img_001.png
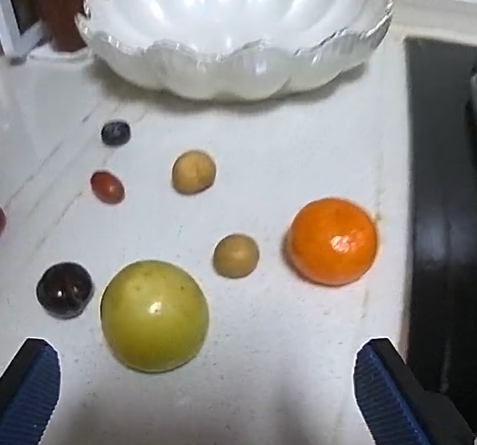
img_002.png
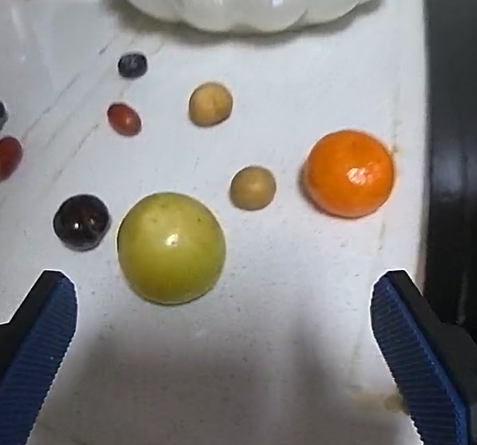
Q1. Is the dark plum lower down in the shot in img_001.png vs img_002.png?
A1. Yes.

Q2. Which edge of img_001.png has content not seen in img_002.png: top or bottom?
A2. Top.

